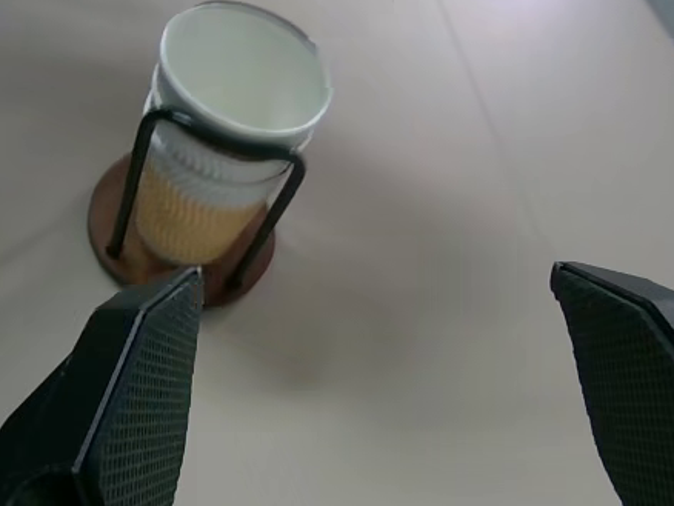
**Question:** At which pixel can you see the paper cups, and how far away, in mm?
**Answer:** [231, 133], 222 mm

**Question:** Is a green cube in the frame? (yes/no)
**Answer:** No.

